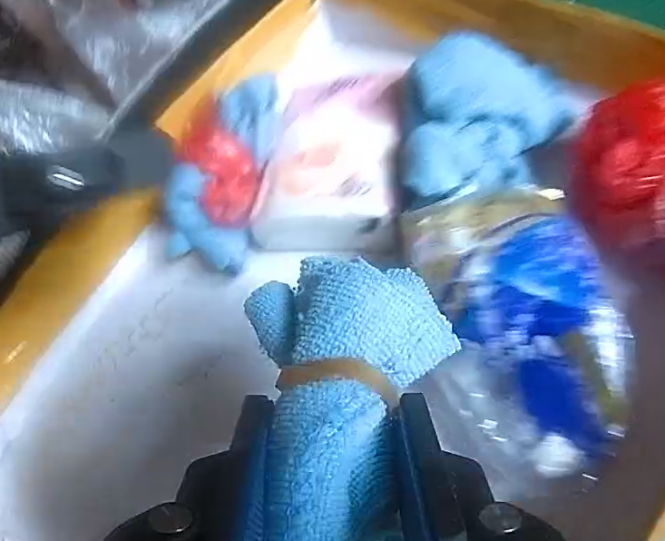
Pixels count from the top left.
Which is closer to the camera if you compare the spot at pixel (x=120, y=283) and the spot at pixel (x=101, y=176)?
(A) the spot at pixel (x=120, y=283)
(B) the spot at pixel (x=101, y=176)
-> B
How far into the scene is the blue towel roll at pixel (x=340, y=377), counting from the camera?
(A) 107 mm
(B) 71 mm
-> A
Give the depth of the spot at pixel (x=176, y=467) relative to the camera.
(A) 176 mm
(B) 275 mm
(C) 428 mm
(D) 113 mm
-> A
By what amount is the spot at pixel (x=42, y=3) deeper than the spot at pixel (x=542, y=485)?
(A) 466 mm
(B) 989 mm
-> A
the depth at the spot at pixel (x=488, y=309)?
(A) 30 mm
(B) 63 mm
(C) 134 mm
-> C
